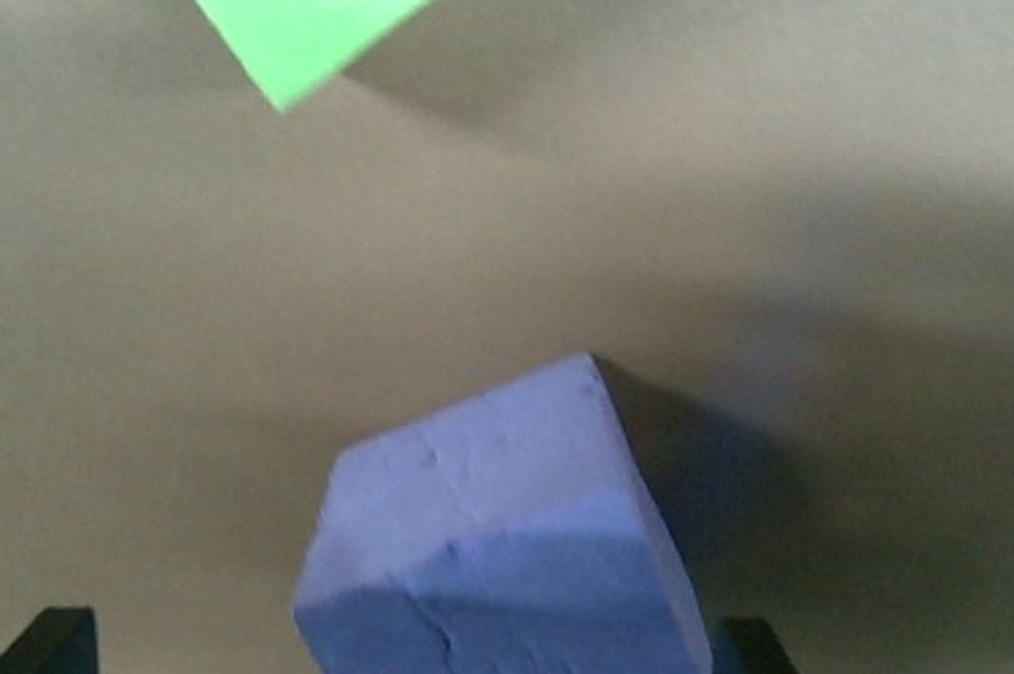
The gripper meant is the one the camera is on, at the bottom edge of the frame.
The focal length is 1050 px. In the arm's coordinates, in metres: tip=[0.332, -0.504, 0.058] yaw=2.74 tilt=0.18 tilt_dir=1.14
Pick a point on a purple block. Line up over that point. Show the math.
Purple block: at (497, 602)
Spot straight below the gripper: (409, 640)
Error right in the picture ~ 0.015 m
Error up in the picture ~ 0.008 m
Picture right, in the arm's axes = (cos(yaw), sin(yaw)) = (cos(2.74), sin(2.74)) = (-0.920, 0.391)
Picture up, in the arm's axes = (-sin(yaw), cos(yaw)) = (-0.391, -0.920)
Move = error right * picture right + error up * picture up = 0.015 * (-0.920, 0.391) + 0.008 * (-0.391, -0.920) = (-0.017, -0.001) m
New position = tip + move = (0.332, -0.504) + (-0.017, -0.001) = (0.315, -0.505) m
Distance to move = sqrt((-0.017)**2 + (-0.001)**2) = 0.017 m
Lined up before the move (within 0.02 m)? 0.017 < 0.02, so yes
